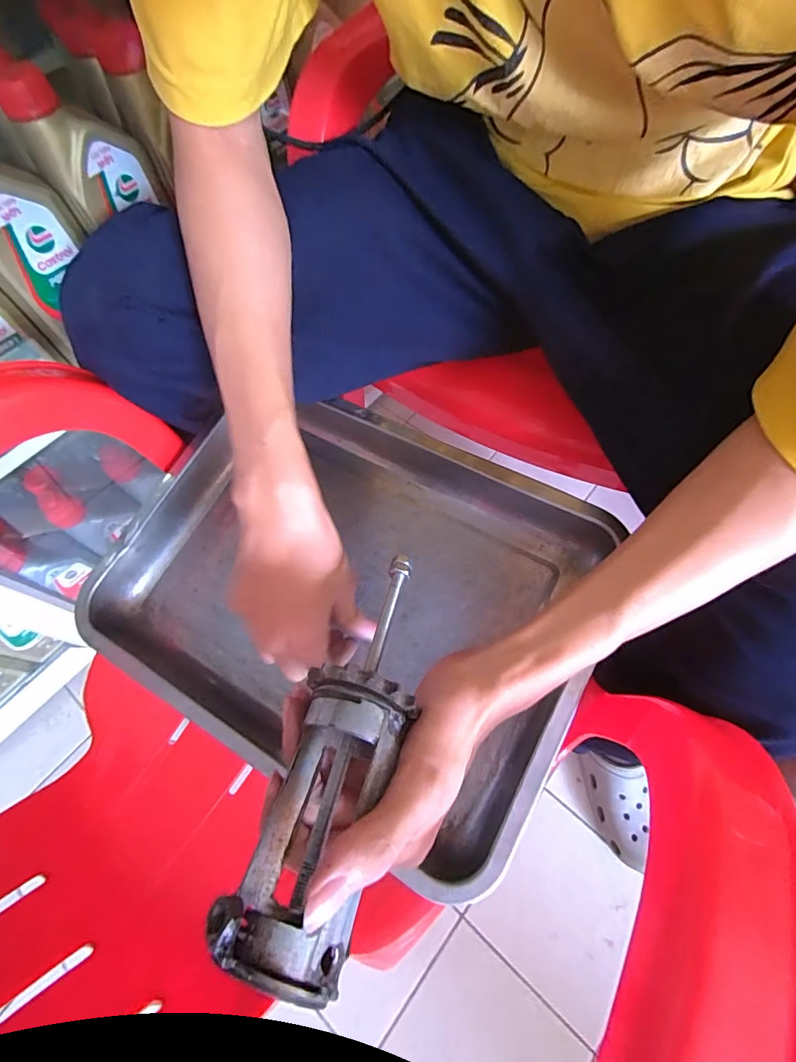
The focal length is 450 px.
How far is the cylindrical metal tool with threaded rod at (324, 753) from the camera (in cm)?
21.6
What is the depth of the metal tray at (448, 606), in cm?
38.5
